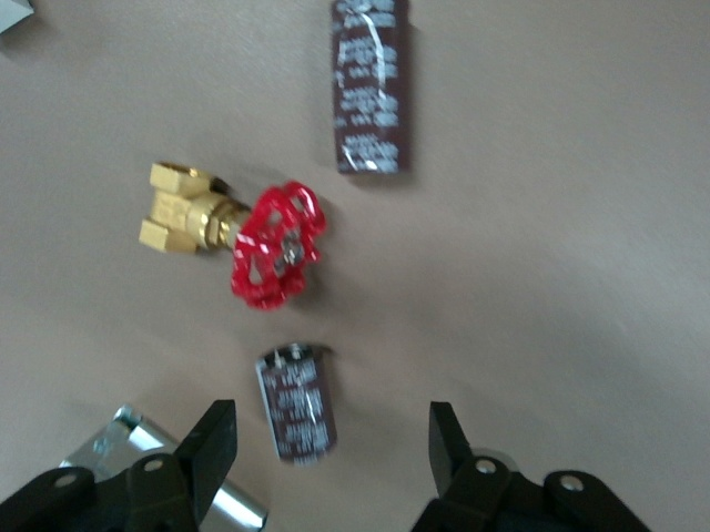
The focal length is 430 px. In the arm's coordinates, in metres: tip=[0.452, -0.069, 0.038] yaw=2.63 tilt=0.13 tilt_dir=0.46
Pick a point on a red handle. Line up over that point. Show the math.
Red handle: pixel (274, 246)
Going straight down, the gripper lands at: (344, 380)
Offset right in the image ≈ -0.017 m
Offset up in the image ≈ 0.072 m
Image right, in the arm's axes = (cos(yaw), sin(yaw)) = (cos(2.63), sin(2.63)) = (-0.872, 0.490)
Image up, in the arm's axes = (-sin(yaw), cos(yaw)) = (-0.490, -0.872)
Move = offset right × image right + offset up × image up = -0.017 × (-0.872, 0.490) + 0.072 × (-0.490, -0.872) = (-0.020, -0.071) m
New position = tip + move = (0.452, -0.069) + (-0.020, -0.071) = (0.432, -0.140) m
Distance to move = √((-0.020)² + (-0.071)²) = 0.074 m
Lined up before the move (within 0.02 m)? 0.074 ≥ 0.02, so no
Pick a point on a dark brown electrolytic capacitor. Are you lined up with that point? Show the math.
Dark brown electrolytic capacitor: pixel (371, 58)
Going straight down, the gripper lands at: (344, 380)
Offset right in the image ≈ 0.017 m
Offset up in the image ≈ 0.137 m
Image right, in the arm's axes = (cos(yaw), sin(yaw)) = (cos(2.63), sin(2.63)) = (-0.872, 0.490)
Image up, in the arm's axes = (-sin(yaw), cos(yaw)) = (-0.490, -0.872)
Move = offset right × image right + offset up × image up = 0.017 × (-0.872, 0.490) + 0.137 × (-0.490, -0.872) = (-0.082, -0.111) m
New position = tip + move = (0.452, -0.069) + (-0.082, -0.111) = (0.370, -0.180) m
Distance to move = √((-0.082)² + (-0.111)²) = 0.138 m
Lined up (within 0.02 m)? 0.138 ≥ 0.02, so no
